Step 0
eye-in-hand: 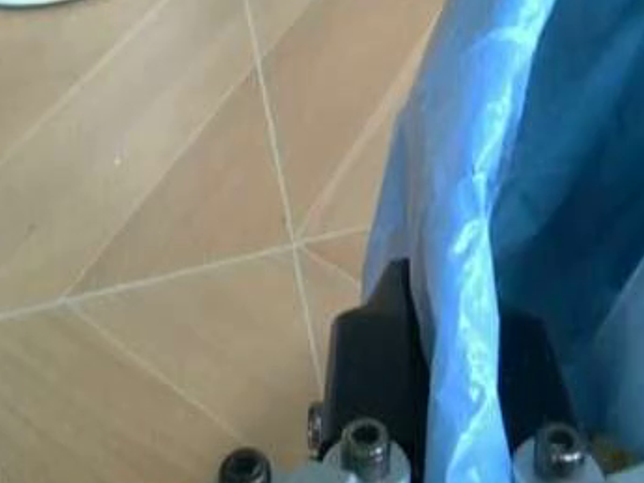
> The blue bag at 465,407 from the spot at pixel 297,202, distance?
The Euclidean distance from the blue bag at 465,407 to the spot at pixel 297,202 measures 0.517 meters.
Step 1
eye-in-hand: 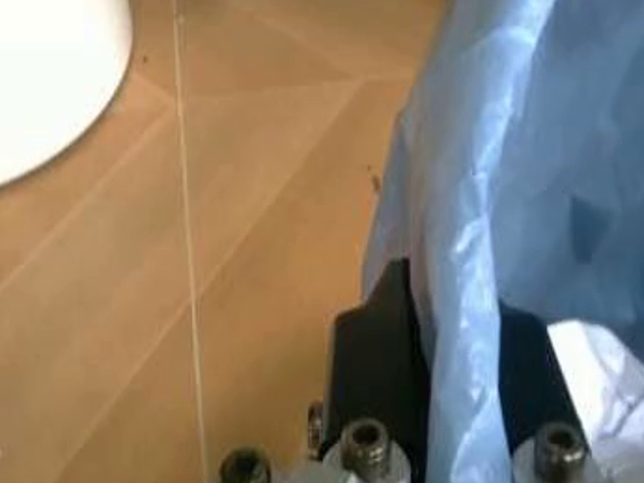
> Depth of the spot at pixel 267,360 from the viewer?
From where the picture was taken, the spot at pixel 267,360 is about 0.527 meters away.
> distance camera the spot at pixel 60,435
The range from the camera to the spot at pixel 60,435 is 0.491 meters.
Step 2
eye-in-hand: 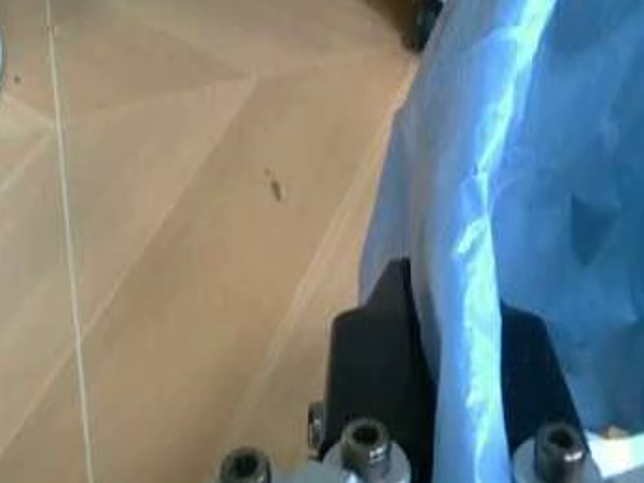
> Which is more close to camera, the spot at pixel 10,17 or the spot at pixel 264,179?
Between the spot at pixel 10,17 and the spot at pixel 264,179, the one more in the foreground is the spot at pixel 264,179.
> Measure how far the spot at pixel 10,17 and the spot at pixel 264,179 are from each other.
Between the spot at pixel 10,17 and the spot at pixel 264,179, the distance is 0.332 meters.
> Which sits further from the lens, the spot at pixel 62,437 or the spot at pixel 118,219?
Of the spot at pixel 118,219 and the spot at pixel 62,437, the more remote from the camera is the spot at pixel 118,219.
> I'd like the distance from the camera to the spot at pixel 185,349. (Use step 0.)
The spot at pixel 185,349 sits 0.518 meters from the camera.
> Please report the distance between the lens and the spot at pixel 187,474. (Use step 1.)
From where the picture was taken, the spot at pixel 187,474 is about 0.476 meters away.
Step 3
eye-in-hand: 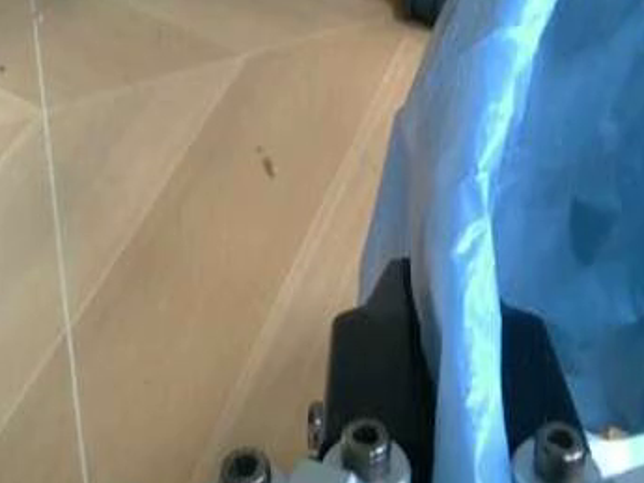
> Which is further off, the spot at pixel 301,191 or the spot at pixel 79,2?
Between the spot at pixel 301,191 and the spot at pixel 79,2, the one lying at greater depth is the spot at pixel 79,2.
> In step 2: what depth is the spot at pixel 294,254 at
The camera depth at the spot at pixel 294,254 is 0.564 meters.
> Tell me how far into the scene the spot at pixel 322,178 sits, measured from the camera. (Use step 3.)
The range from the camera to the spot at pixel 322,178 is 0.582 meters.
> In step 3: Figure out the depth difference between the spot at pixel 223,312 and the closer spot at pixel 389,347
The offset in depth of the spot at pixel 223,312 relative to the spot at pixel 389,347 is 0.413 meters.
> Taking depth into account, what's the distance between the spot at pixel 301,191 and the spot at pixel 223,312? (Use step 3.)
distance from the spot at pixel 301,191 to the spot at pixel 223,312 is roughly 0.119 meters
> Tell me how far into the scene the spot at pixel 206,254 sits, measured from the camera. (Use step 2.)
The spot at pixel 206,254 appears at a camera distance of 0.562 meters.
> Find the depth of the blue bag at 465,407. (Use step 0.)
The blue bag at 465,407 is at a depth of 0.081 meters.
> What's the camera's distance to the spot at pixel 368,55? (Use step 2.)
The camera depth at the spot at pixel 368,55 is 0.696 meters.
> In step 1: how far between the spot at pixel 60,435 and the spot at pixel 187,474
Taking depth into account, the spot at pixel 60,435 and the spot at pixel 187,474 are 0.105 meters apart.
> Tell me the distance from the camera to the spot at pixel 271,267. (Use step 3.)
From where the picture was taken, the spot at pixel 271,267 is about 0.534 meters away.
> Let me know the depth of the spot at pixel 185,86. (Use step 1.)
Looking through the camera, the spot at pixel 185,86 is about 0.692 meters away.
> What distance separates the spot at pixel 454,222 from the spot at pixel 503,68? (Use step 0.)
As the crow flies, the spot at pixel 454,222 to the spot at pixel 503,68 is 0.021 meters.
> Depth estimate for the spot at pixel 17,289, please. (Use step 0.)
The camera depth at the spot at pixel 17,289 is 0.549 meters.
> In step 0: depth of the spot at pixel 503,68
The depth of the spot at pixel 503,68 is 0.091 meters.
